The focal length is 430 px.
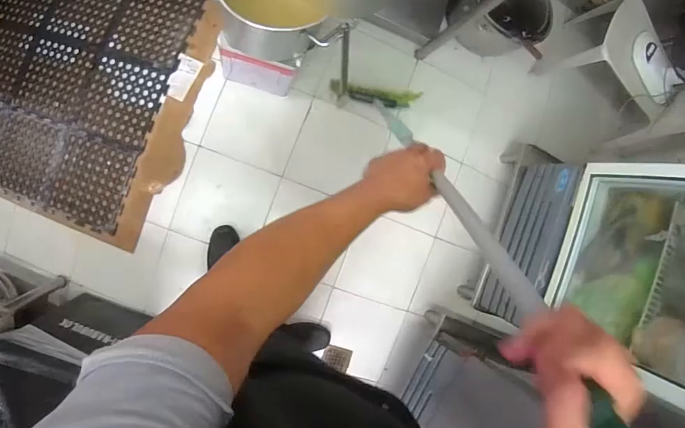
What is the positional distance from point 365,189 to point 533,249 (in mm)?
917

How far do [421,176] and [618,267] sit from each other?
83.7 centimetres

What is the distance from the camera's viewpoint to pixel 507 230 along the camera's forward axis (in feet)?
4.51

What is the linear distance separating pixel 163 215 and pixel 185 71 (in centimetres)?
50.5

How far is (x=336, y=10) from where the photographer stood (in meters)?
1.36

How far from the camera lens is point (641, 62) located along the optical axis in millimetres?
1256

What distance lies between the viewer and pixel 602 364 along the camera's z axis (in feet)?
0.70

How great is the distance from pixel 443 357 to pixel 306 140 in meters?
0.86

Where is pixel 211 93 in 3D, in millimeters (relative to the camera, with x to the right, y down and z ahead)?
(-449, -423, 1403)

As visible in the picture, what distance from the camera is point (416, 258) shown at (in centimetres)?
161.4

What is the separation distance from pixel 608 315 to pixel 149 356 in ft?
3.95

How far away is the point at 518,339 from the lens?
286 millimetres

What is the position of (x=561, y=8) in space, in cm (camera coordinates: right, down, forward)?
(101.1, -96.8, 164.0)

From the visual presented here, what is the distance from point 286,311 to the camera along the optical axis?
1.307 ft

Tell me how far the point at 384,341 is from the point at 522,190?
2.520 feet

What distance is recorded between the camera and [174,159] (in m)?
1.38

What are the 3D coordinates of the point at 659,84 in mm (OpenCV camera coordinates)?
(1234, -529, 1285)

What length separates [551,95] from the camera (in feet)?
5.55
